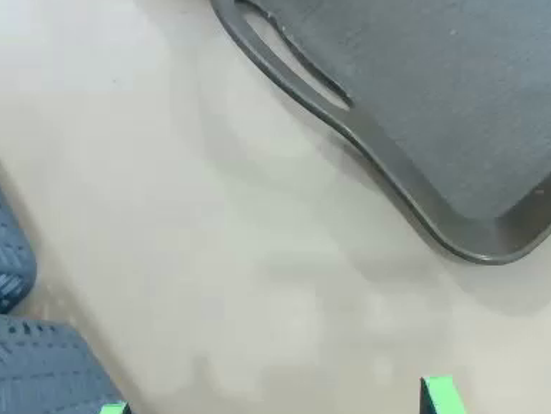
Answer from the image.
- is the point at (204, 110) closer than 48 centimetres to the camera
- Yes.
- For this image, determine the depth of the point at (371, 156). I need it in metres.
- The camera is separated from the point at (371, 156) by 0.225 metres.
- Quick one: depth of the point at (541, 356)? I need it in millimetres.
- The range from the camera to the point at (541, 356) is 221 millimetres.
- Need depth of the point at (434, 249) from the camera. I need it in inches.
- The z-distance from the camera to the point at (434, 249) is 9.4 inches.
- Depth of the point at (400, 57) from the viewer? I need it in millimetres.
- Along the camera's viewing axis, the point at (400, 57) is 255 millimetres out.
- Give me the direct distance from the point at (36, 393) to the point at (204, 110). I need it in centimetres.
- The vector from the point at (36, 393) to the point at (204, 110) has a length of 16.4 centimetres.
